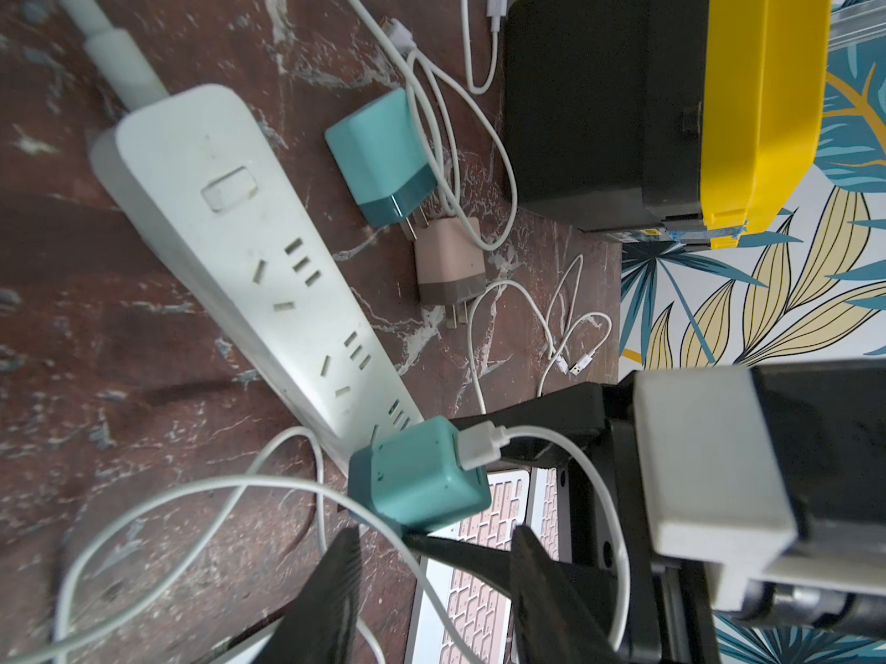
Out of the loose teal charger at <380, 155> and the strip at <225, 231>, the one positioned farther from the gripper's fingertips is the loose teal charger.
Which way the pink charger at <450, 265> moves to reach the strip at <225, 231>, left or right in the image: left.
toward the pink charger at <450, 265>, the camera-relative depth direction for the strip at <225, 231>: farther
